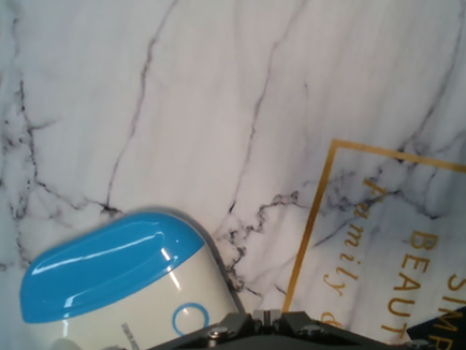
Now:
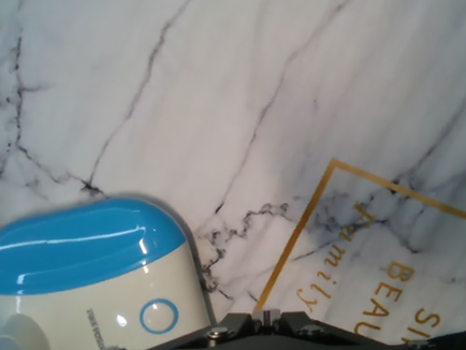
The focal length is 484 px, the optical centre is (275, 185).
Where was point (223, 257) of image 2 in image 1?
[245, 254]
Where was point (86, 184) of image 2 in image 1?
[104, 206]
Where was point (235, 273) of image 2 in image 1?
[259, 268]
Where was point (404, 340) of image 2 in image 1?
[441, 310]
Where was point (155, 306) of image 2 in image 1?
[185, 311]
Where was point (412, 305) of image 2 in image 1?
[443, 273]
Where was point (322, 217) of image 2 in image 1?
[334, 198]
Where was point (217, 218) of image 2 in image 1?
[232, 217]
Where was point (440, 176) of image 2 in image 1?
[445, 136]
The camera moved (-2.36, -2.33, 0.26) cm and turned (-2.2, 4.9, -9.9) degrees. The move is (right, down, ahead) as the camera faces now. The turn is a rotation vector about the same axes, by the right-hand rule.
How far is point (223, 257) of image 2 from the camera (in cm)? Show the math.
In image 1: (245, 254)
Lens distortion: small
Without the rotation = (245, 254) rotated by (2.2, -4.9, 9.9) degrees = (194, 226)
Disparity in y = 226 - 257 = -31 px
Pixels from centre = 226 - 185 = 41 px
Depth = (focal length * move down - pixels from centre * move ahead) / disparity = (484 * (-2.33) - 41 * 0.26) / (-31) = (-1127.72 - 10.66) / (-31) = -1138.38 / (-31) = 36.7 cm
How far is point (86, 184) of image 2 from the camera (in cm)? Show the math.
In image 1: (104, 206)
Lens distortion: small
Without the rotation = (104, 206) rotated by (2.2, -4.9, 9.9) degrees = (57, 153)
Disparity in y = 153 - 184 = -31 px
Pixels from centre = 153 - 185 = -32 px
Depth = (focal length * move down - pixels from centre * move ahead) / disparity = (484 * (-2.33) - (-32) * 0.26) / (-31) = (-1127.72 - (-8.32)) / (-31) = -1119.4 / (-31) = 36.1 cm
